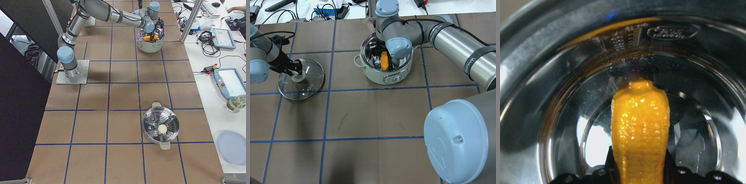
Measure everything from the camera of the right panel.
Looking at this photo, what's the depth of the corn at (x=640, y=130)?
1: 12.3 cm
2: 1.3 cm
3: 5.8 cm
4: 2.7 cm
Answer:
1: 12.3 cm
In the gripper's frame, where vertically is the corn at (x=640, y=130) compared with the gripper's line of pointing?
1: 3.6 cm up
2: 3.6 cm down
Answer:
1: 3.6 cm up
